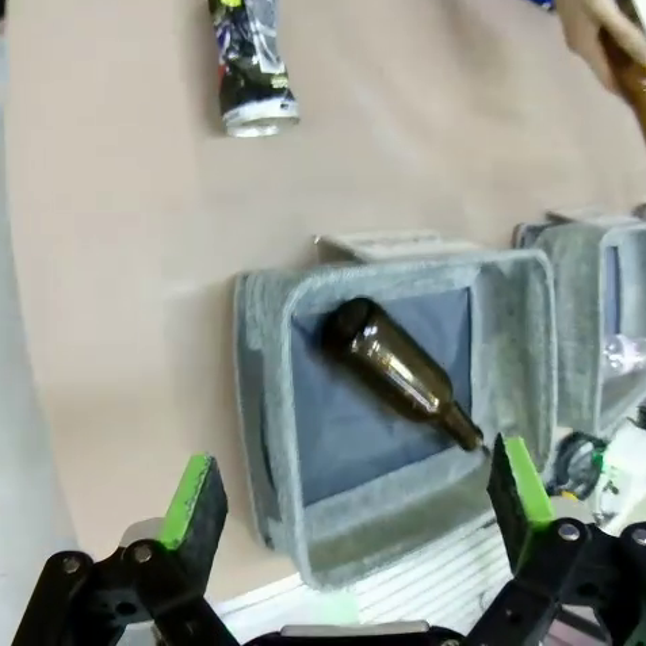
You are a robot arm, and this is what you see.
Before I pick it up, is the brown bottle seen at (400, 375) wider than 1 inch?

yes

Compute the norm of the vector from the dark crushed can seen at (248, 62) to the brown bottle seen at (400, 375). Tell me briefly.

Best guess: 10.0 inches.

